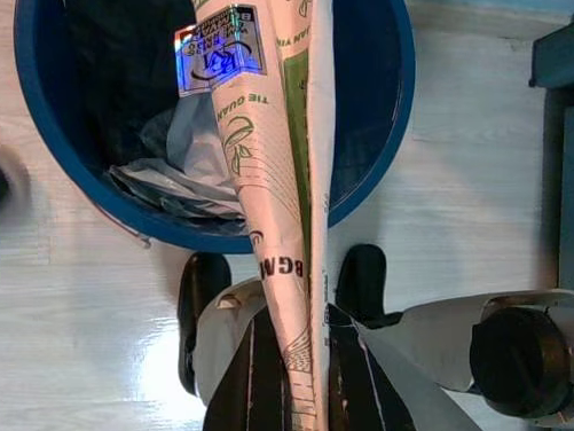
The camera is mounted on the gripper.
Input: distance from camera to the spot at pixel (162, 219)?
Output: about 0.352 m
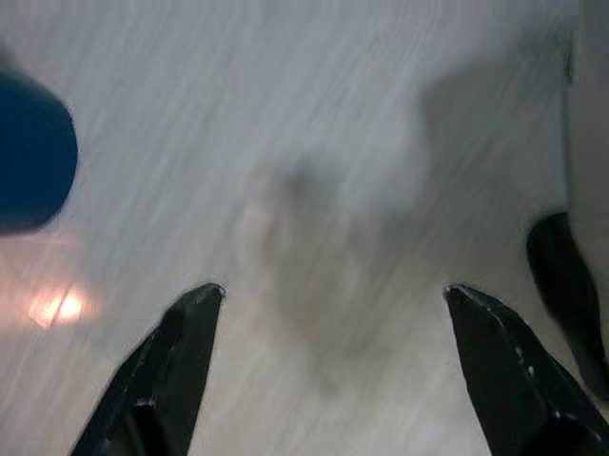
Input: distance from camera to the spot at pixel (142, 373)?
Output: about 0.073 m
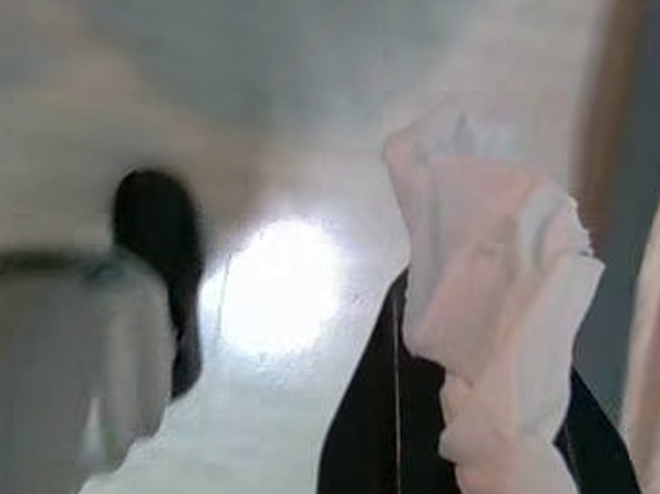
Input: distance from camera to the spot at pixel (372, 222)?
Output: about 0.608 m
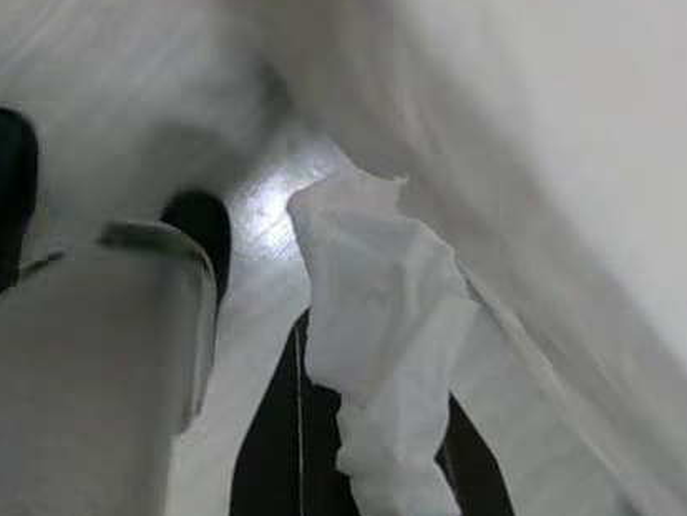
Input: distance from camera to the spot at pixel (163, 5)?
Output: about 0.595 m
